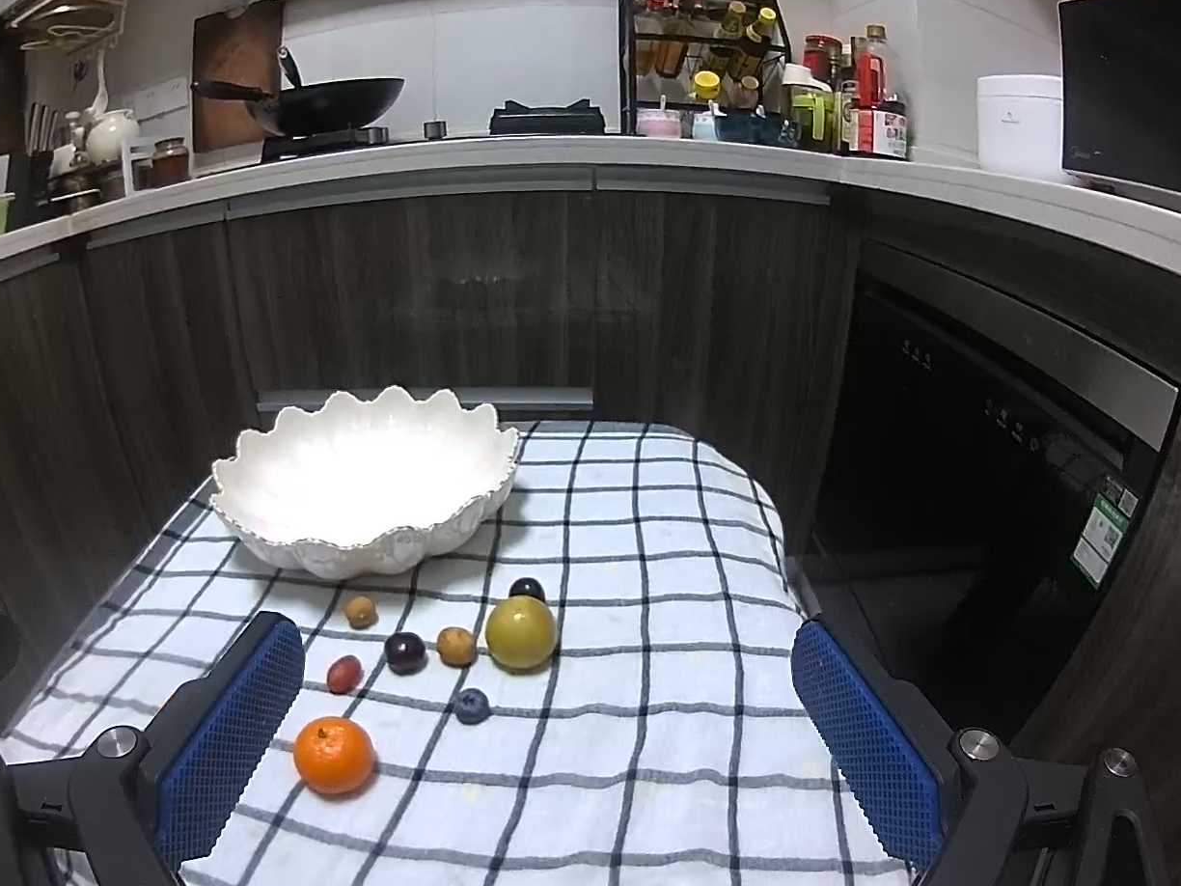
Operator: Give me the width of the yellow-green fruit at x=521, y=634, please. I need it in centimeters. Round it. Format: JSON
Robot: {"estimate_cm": 5}
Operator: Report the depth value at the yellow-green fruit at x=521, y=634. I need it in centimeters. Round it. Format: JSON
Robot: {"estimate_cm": 36}
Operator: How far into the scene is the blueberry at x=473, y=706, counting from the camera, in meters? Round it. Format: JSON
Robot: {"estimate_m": 0.33}
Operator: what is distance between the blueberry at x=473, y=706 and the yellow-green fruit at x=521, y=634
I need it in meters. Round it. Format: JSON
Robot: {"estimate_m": 0.06}
